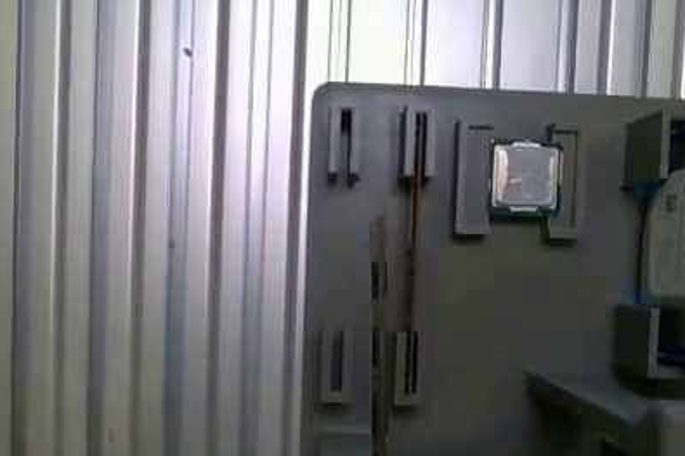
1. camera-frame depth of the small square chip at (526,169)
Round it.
Approximately 33 cm.
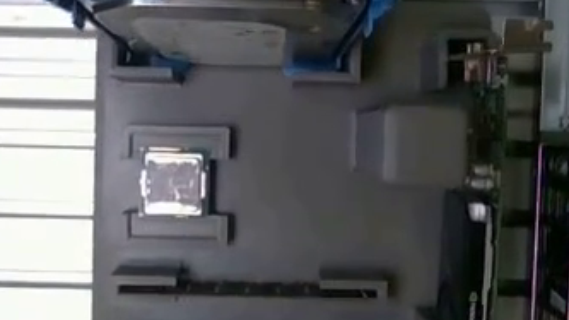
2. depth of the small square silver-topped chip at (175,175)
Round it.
Approximately 36 cm.
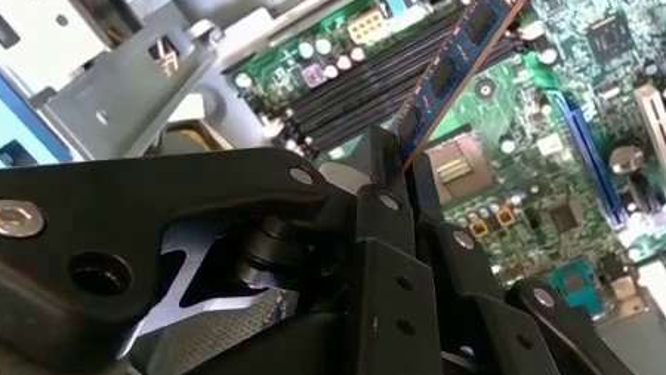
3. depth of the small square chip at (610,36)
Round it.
Approximately 32 cm.
